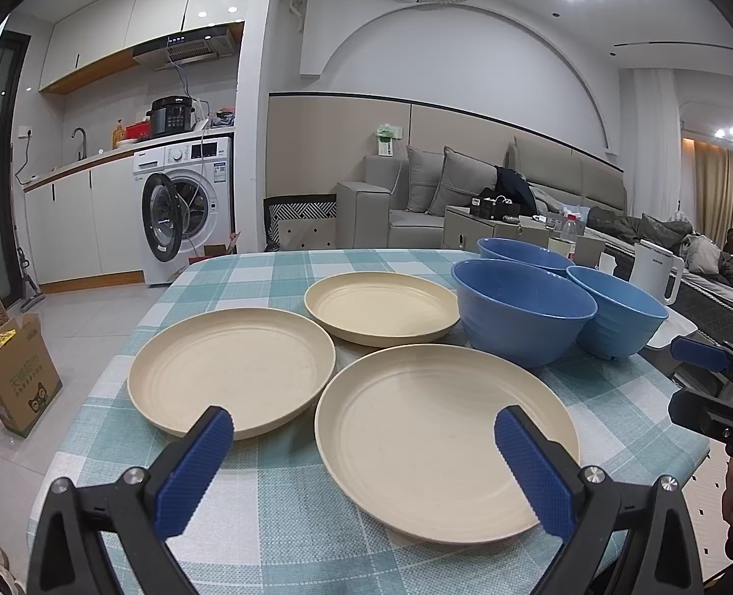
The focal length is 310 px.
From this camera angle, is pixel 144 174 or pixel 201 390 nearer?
pixel 201 390

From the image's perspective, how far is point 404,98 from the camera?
6.591 feet

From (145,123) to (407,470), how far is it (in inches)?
97.22

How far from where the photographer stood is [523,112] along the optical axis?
2.177 m

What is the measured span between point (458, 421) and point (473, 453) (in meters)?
0.034

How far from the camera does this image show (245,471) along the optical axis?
0.176 m

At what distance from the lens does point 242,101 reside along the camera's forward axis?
4.483ft

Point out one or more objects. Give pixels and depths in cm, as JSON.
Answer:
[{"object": "tabletop", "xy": [284, 554], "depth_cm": 12.4}]

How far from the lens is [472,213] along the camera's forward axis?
1.163 m

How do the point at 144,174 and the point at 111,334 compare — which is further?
the point at 144,174

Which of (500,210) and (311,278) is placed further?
(500,210)

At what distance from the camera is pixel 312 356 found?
0.299 meters

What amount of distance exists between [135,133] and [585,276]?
100.54 inches

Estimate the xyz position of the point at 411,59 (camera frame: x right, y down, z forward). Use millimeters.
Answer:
(346, -1853, 1883)

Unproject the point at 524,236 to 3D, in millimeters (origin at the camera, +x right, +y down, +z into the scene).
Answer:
(599, -239, 1065)

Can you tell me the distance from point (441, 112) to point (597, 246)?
1.580m

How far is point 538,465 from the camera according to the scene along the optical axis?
7.3 cm

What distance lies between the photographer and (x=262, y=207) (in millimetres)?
1960
